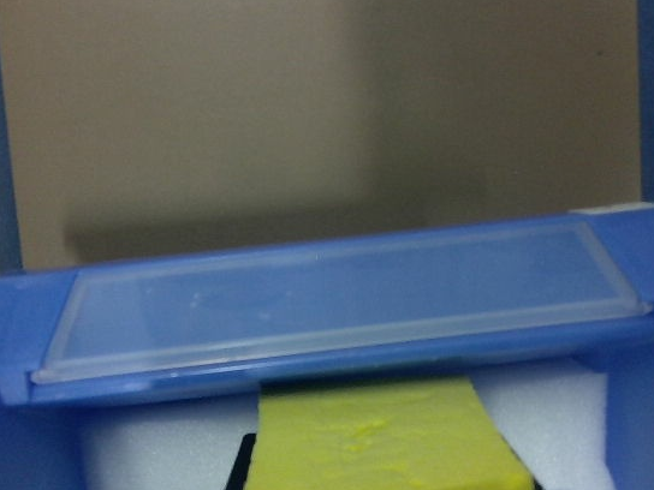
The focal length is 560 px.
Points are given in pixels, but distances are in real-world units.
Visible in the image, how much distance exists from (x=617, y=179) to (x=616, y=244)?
69 millimetres

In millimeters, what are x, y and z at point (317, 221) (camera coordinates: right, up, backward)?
(-3, 9, -210)

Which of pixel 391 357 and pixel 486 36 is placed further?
pixel 486 36

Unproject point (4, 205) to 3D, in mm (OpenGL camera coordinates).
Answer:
(-120, 14, -207)

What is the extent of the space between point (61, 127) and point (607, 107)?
203 millimetres

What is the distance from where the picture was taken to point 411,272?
153mm

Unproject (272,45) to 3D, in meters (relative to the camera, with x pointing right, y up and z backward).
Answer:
(-0.020, 0.073, -0.206)

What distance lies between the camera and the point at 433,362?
5.56 inches

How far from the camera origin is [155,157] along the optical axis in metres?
0.208

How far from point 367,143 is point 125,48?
0.095 meters

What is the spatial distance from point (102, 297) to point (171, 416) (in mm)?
47

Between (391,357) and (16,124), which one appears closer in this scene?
(391,357)

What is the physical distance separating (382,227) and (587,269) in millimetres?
79

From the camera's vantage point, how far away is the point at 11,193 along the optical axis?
0.207 meters

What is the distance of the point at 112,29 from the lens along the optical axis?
20.4 centimetres

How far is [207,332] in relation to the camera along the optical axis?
144 mm

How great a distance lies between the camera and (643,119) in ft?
0.689

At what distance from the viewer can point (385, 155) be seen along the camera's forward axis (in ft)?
0.686

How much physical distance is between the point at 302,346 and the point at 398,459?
36 mm

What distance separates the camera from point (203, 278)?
156 mm

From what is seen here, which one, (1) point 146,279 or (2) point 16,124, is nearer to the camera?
(1) point 146,279
